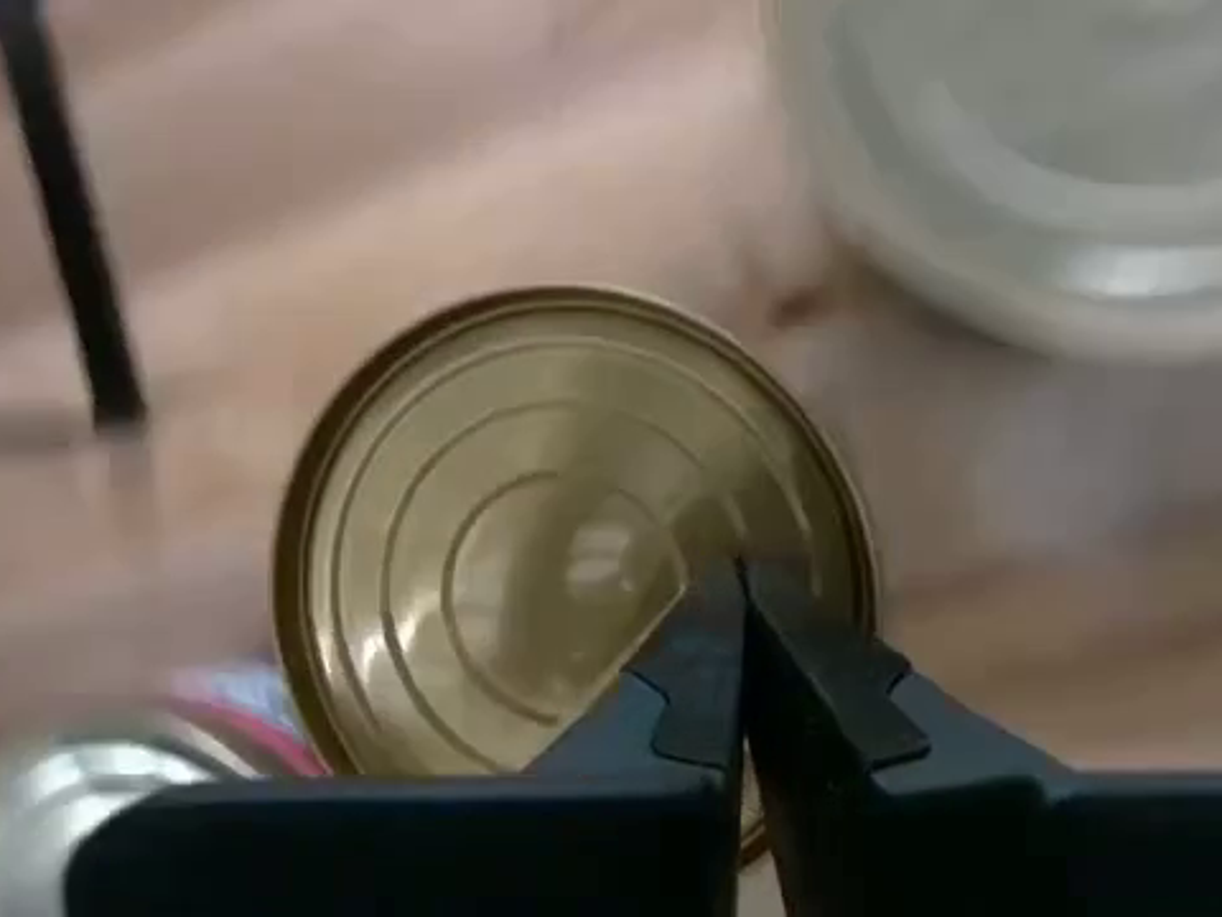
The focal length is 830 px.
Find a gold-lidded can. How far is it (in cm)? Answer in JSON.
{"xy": [561, 449], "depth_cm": 12.1}
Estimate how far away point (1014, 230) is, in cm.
11.9
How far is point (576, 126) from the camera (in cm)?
12.8
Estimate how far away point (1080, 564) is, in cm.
12.0
